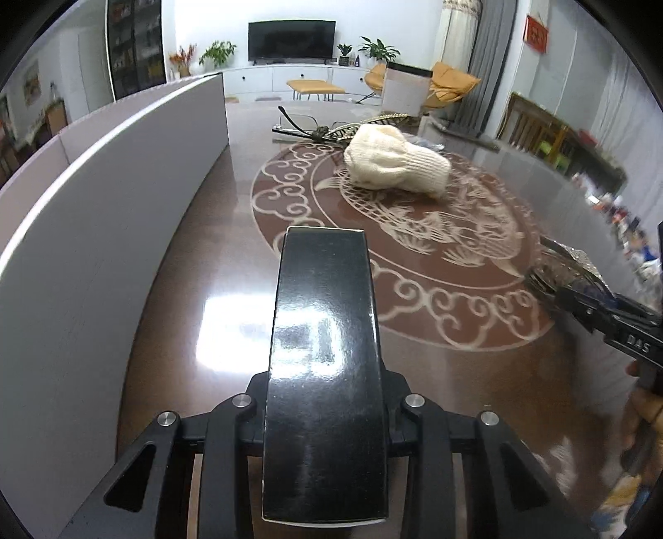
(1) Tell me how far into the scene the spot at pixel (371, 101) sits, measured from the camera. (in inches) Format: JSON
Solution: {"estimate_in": 81.1}
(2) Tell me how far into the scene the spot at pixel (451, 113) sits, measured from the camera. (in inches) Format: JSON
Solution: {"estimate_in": 87.7}
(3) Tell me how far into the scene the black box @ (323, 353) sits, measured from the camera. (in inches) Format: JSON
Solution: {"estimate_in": 3.3}
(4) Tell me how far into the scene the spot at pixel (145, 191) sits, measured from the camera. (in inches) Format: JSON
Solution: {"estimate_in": 4.9}
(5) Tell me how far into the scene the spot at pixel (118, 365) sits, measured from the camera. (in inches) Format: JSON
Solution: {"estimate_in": 4.1}
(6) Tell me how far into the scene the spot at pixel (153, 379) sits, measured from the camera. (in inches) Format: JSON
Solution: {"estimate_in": 4.5}
